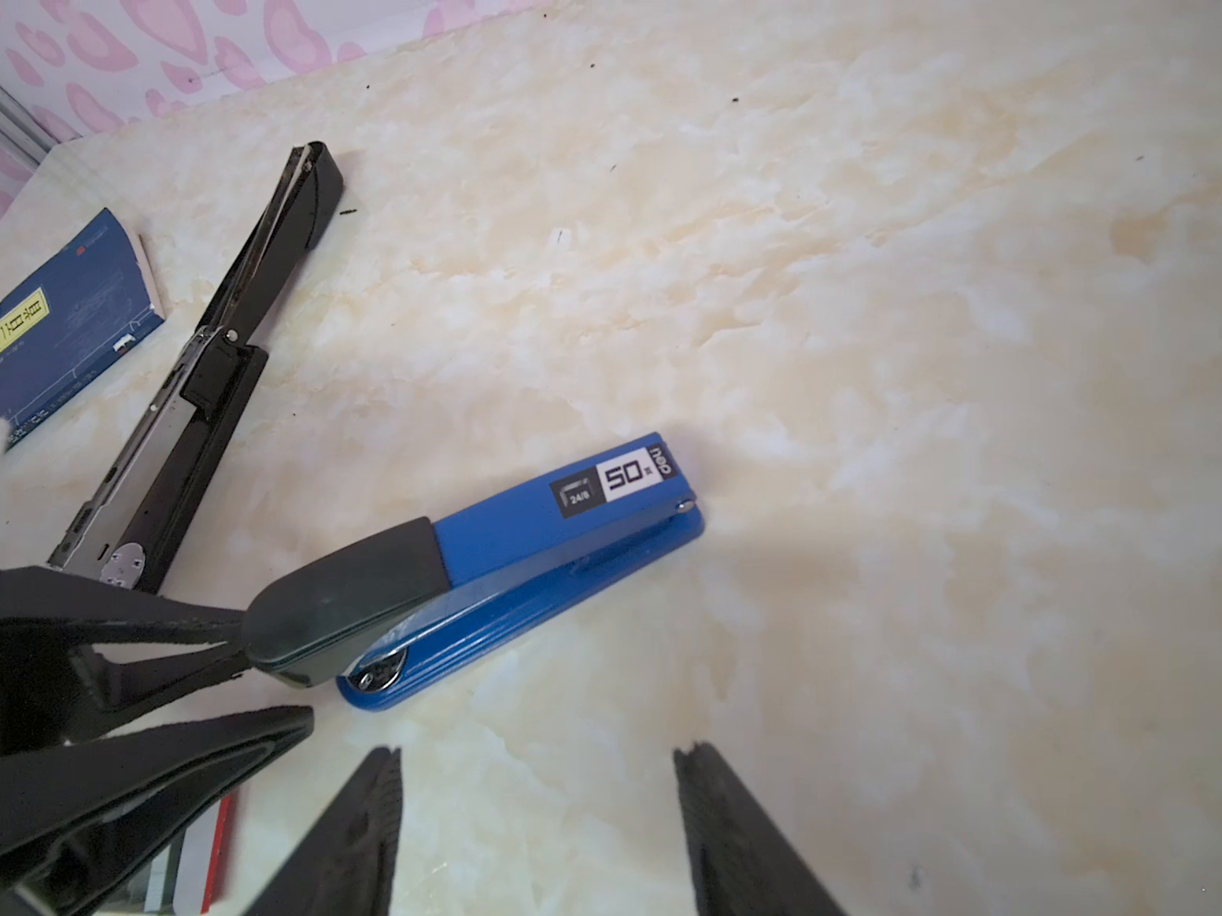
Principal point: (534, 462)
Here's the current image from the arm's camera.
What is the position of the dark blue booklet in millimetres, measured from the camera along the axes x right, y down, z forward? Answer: [-349, -99, 388]
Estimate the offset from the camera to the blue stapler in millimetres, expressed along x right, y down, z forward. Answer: [-45, 39, 154]
